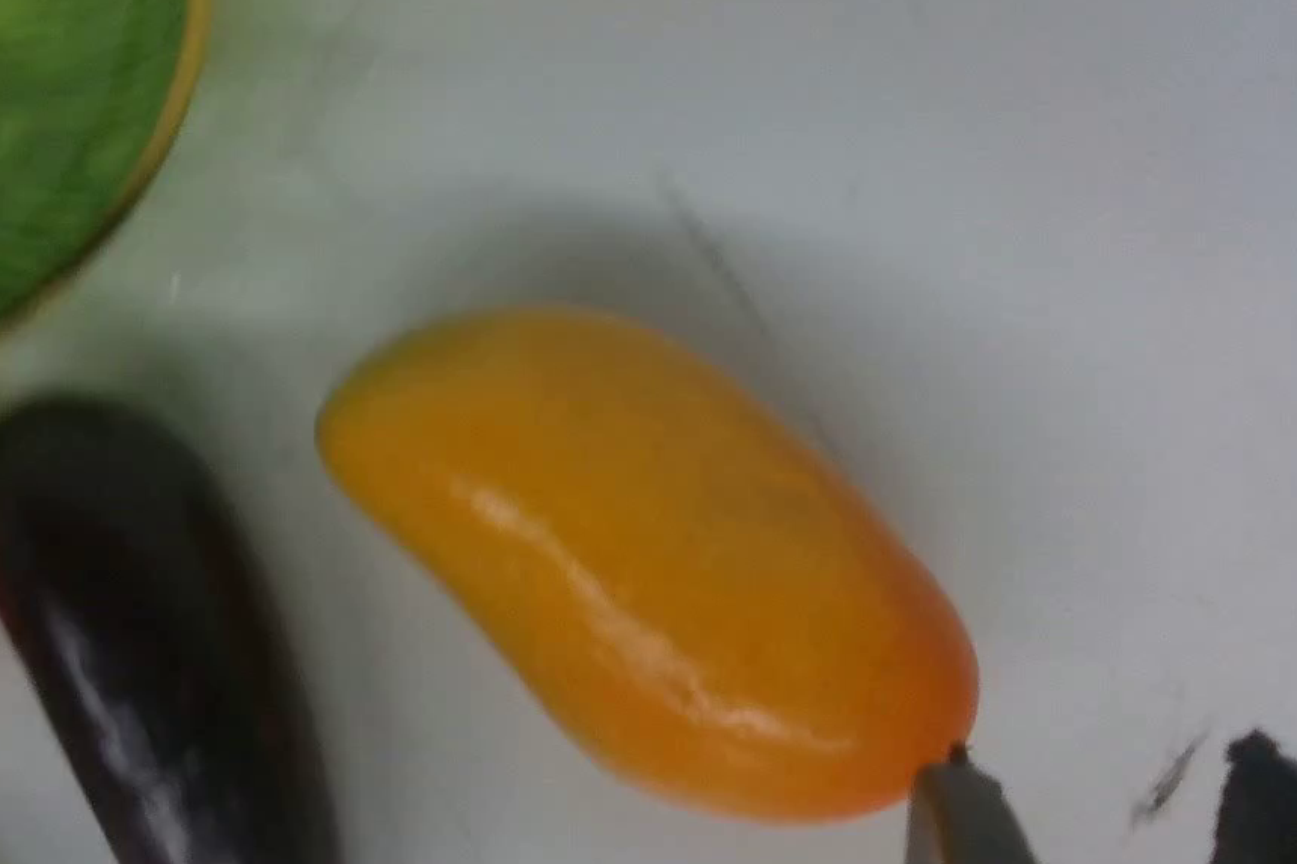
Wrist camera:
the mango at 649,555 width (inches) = 2.5
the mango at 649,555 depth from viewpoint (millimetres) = 219
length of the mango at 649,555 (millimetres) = 110
